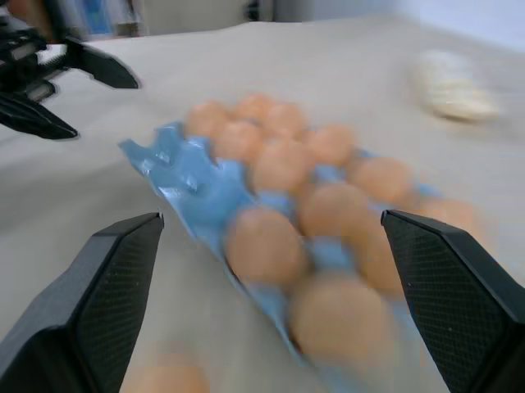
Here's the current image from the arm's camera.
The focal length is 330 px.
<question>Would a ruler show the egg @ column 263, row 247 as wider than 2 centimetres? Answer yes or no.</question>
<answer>Yes</answer>
